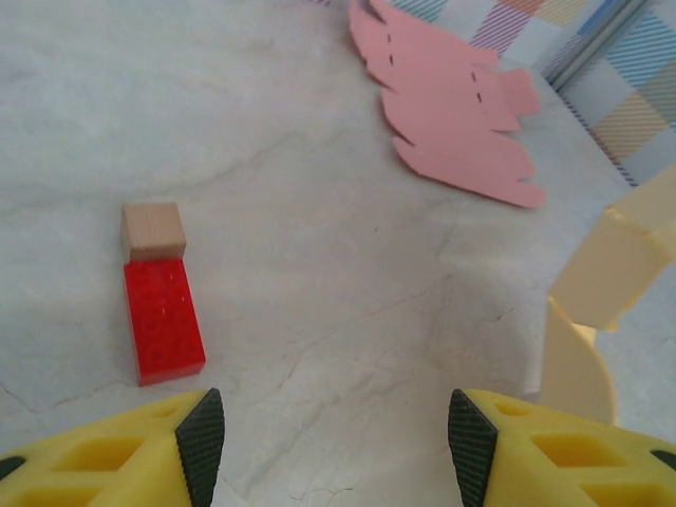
Does the spot at pixel <114, 359> appear closer to the camera than the spot at pixel <540, 123> in this picture? True or false?
true
How far does the camera sit from the spot at pixel <498, 181>? Round it.
Maybe 47 cm.
From this vantage point, how far off is the spot at pixel <213, 421>? Round it.
The depth is 9 cm.
At what distance from the camera does the spot at pixel <74, 348> appear? Round it.
21 cm or so.
